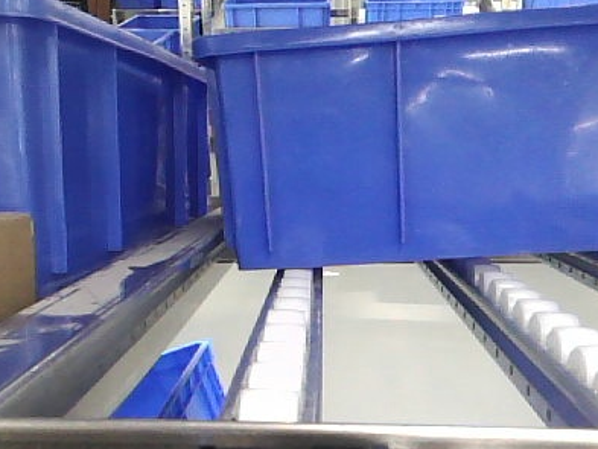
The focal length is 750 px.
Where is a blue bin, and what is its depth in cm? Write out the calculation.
Location: (595, 127)
Opposite edges: (483, 15), (496, 252)
Size in pixels = sqrt((496 - 483)^2 + (252 - 15)^2) = 237 px
Physical size: about 16.6 cm
Depth = focal length * physical size / size in pixels = 750 * 16.6 / 237 = 52.5 cm
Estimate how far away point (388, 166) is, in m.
0.537
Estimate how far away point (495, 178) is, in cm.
54.0
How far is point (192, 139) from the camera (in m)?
0.763
